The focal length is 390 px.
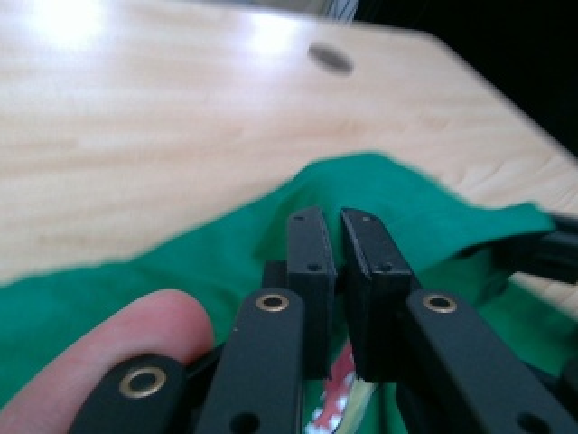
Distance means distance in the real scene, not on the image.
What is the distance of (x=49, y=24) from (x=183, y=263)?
8.19 inches

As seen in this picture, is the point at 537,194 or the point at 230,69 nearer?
the point at 230,69

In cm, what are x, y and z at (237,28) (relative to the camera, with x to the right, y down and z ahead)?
(-4.8, -17.6, 36.3)

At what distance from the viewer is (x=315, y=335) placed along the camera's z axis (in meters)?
0.078

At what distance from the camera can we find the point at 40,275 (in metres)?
0.153

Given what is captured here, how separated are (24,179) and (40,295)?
0.070 meters

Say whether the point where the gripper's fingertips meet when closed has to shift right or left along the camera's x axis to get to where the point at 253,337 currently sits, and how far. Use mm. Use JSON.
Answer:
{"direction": "left", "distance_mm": 18}

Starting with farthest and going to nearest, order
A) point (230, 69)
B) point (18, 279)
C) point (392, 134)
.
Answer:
point (392, 134) → point (230, 69) → point (18, 279)

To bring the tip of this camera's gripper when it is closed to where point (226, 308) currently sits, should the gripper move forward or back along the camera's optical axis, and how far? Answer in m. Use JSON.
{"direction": "forward", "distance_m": 0.057}

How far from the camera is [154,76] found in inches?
10.53

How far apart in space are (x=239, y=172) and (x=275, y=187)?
2.3 centimetres

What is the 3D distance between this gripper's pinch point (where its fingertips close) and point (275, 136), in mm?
172

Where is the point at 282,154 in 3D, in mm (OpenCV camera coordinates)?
(-4, -41, 261)

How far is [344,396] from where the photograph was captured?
0.156m

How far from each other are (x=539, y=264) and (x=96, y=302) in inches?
7.87

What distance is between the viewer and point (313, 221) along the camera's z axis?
98 mm

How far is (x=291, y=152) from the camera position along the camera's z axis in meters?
0.266

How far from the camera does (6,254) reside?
0.508 ft

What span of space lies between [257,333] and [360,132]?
0.906 ft

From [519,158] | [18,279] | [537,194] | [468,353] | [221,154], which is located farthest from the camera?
[519,158]

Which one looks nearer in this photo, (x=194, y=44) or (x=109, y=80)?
(x=109, y=80)

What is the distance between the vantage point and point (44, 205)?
17.4 centimetres

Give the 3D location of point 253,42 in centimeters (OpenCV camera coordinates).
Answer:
(-3.2, -15.9, 35.6)

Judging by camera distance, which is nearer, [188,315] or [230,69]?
[188,315]

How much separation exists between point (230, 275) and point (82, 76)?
0.534ft

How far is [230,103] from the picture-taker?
0.912 feet

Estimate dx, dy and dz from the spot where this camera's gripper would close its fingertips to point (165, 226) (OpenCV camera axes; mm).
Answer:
(-72, -2, 78)
